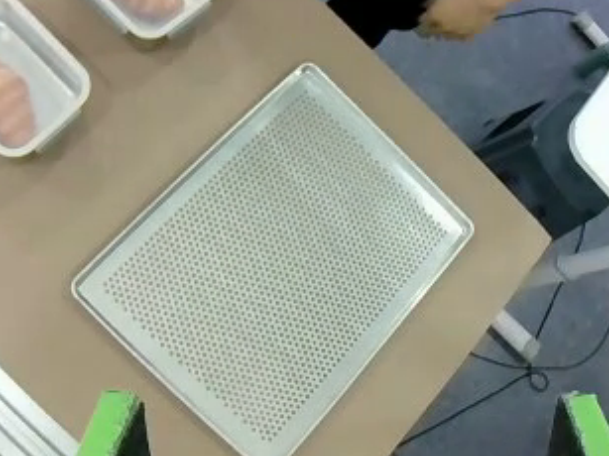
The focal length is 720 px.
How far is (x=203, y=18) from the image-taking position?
86.8cm

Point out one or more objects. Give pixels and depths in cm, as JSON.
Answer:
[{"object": "perforated metal tray", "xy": [274, 262], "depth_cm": 83.3}]

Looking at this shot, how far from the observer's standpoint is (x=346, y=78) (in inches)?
35.63

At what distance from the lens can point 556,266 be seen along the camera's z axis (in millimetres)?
1450

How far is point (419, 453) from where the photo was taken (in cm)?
172.9

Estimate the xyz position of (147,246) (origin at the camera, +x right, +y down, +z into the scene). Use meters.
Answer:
(-0.176, 0.022, 0.797)

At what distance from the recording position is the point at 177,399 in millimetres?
773

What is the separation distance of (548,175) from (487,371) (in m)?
0.593

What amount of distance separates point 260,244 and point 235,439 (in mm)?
224

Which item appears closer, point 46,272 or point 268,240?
point 46,272

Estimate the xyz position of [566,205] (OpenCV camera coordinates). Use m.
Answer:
(0.575, -0.048, 1.509)

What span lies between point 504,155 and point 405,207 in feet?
2.595

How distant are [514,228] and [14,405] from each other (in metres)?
0.689

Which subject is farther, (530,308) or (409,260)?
(530,308)

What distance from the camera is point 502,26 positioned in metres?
2.067

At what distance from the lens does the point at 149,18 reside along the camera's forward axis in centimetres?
84.9

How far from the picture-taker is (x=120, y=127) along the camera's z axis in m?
0.815

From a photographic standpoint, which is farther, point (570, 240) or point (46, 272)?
point (570, 240)
